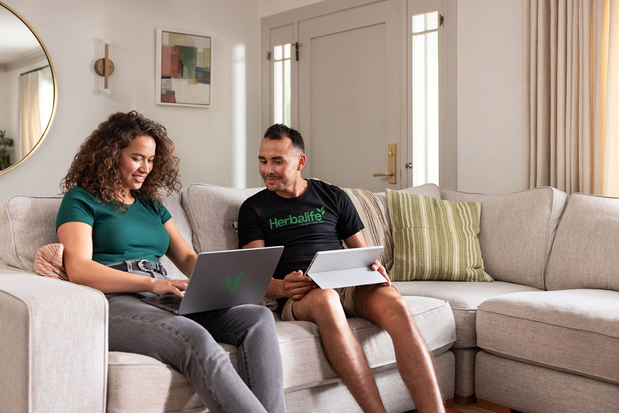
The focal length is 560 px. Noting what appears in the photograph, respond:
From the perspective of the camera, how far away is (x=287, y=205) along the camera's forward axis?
211cm

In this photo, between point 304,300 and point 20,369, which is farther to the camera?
point 304,300

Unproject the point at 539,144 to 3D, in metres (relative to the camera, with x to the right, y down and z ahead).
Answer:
(1.24, -0.33, 3.00)

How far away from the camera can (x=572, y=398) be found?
1831mm

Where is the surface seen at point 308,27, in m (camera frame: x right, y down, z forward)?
(-0.01, -1.36, 4.23)

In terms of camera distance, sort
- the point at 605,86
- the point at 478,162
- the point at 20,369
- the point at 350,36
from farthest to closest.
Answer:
the point at 350,36
the point at 478,162
the point at 605,86
the point at 20,369

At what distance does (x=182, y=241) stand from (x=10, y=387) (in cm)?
80

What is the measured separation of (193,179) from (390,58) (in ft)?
5.43

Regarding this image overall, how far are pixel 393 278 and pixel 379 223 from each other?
270 mm

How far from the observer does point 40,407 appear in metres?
1.21

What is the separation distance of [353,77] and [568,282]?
2.19 meters

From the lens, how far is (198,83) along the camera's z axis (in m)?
4.09

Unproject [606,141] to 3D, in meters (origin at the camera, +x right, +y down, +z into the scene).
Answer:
(1.46, -0.32, 2.75)

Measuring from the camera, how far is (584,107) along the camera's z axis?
2814 mm

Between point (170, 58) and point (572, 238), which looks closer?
point (572, 238)

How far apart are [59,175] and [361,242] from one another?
2217 mm

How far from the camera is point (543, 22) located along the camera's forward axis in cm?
299

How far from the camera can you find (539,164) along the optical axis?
9.87 ft

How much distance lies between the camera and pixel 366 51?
3.91m

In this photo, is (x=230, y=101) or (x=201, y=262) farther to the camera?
(x=230, y=101)

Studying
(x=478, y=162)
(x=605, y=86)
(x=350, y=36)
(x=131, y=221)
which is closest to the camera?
(x=131, y=221)

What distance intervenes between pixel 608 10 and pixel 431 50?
3.55 ft

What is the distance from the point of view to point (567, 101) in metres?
2.89
